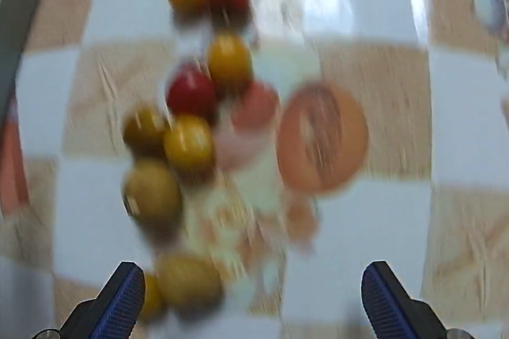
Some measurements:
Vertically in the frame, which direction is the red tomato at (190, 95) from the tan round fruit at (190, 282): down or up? Up
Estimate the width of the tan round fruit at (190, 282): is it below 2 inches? Yes
